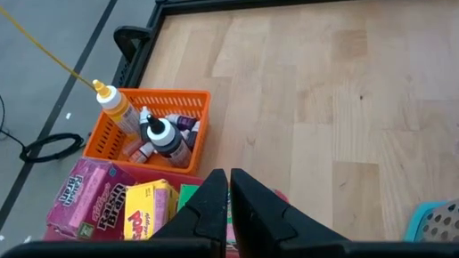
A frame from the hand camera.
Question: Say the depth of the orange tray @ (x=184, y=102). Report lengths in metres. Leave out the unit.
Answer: 0.388

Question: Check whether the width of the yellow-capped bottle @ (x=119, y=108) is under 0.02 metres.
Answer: No.

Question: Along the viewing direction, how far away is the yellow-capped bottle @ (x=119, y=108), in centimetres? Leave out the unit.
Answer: 36.3

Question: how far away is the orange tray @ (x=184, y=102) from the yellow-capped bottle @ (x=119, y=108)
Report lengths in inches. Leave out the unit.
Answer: 3.3

